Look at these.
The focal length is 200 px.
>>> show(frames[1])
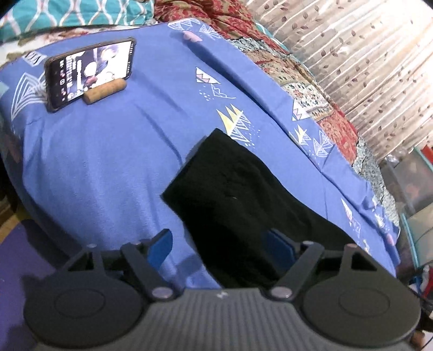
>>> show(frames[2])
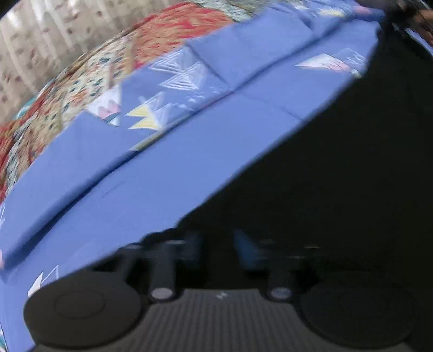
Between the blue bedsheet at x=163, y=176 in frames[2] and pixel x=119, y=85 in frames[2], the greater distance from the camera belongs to pixel x=119, y=85 in frames[2].
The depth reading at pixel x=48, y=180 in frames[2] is 266 millimetres.
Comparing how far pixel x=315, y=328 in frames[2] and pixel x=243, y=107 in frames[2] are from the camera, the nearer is pixel x=315, y=328 in frames[2].
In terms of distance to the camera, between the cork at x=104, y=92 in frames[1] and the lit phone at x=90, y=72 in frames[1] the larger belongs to the cork.
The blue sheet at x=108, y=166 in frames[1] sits 192 millimetres from the camera.
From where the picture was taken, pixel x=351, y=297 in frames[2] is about 51 millimetres away.
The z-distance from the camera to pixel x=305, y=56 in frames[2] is 268 millimetres.
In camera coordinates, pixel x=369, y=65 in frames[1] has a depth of 916 millimetres.
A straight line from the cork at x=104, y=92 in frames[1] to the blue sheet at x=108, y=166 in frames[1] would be 141 millimetres long.
